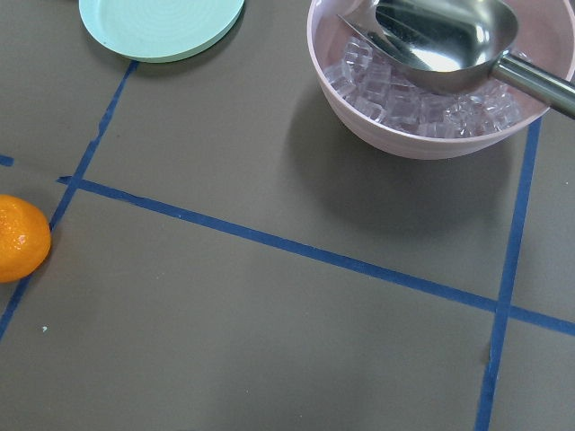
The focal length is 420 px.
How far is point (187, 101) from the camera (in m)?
0.419
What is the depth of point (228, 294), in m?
0.357
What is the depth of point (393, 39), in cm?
34.1
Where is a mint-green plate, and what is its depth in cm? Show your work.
Position in the image: (145, 30)
Opposite edges: (88, 31), (227, 31)
Span in the image = 227 - 88 = 139 px
True span ~ 14.9 cm
Depth = focal length * true span / span in the image = 420 * 14.9 / 139 = 45.0 cm
